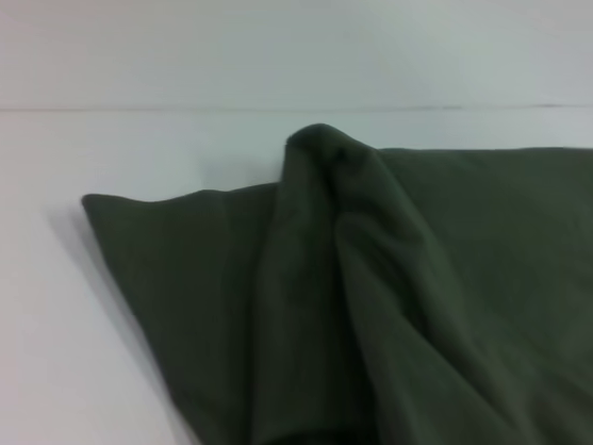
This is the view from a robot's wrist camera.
what is distance of pixel (x=439, y=215) to the camera

37.7 centimetres

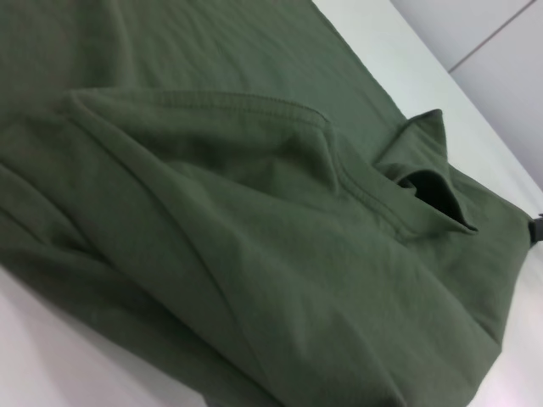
what is distance of pixel (x=317, y=181) to the camera

33.5 centimetres

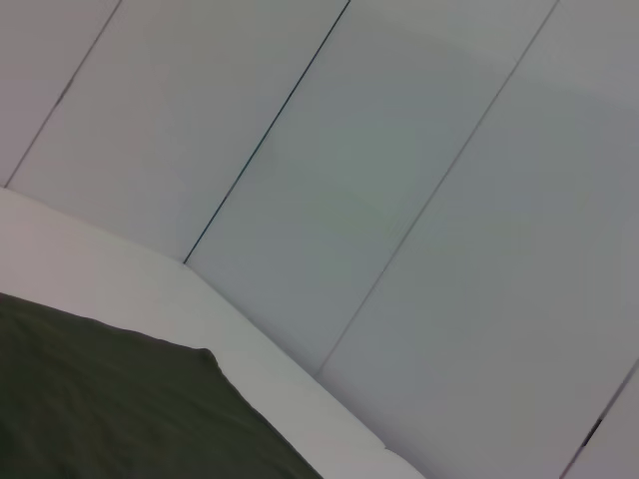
what is distance of the shirt near (x=101, y=398) to the camera

47.7 centimetres

